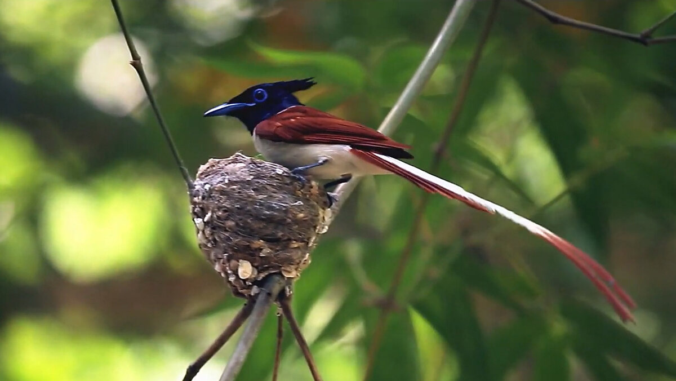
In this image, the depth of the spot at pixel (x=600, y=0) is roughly 115.6 centimetres.
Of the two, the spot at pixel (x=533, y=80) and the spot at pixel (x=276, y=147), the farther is the spot at pixel (x=533, y=80).
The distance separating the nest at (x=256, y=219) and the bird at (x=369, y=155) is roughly 10.6 centimetres.
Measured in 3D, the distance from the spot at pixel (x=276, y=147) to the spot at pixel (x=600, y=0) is 47.6 centimetres.
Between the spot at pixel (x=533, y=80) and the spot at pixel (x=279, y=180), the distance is 28.5 centimetres.
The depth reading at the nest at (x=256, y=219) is 80.9 centimetres.
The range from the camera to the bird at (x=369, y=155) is 75.2 centimetres.
